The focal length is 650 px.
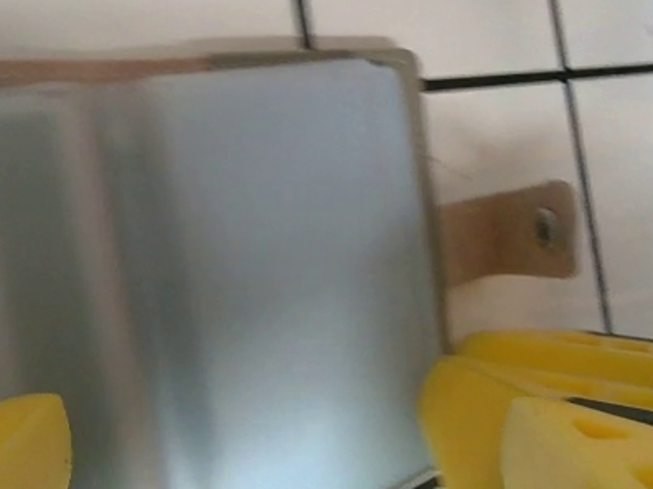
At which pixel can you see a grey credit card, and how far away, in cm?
[264,285], 13.1 cm

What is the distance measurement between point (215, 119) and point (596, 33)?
154 mm

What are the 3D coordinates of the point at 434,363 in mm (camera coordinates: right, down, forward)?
(25, 28, 158)

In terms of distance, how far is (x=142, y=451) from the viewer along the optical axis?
11.6cm

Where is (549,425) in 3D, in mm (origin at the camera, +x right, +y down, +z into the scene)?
(27, 22, 84)

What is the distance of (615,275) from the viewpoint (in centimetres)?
22.1

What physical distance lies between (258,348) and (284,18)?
75 millimetres

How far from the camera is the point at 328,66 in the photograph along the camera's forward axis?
5.64 inches

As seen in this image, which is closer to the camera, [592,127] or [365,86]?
[365,86]

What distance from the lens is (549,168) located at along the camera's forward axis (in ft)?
0.666

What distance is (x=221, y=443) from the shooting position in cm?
12.5

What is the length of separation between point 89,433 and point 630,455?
0.266 feet

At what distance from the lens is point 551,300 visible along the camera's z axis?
201mm

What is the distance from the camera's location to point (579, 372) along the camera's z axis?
0.160m

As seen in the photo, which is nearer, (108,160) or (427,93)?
(108,160)

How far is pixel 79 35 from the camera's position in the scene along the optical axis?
119mm

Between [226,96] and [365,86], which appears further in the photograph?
[365,86]

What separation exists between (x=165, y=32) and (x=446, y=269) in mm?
91
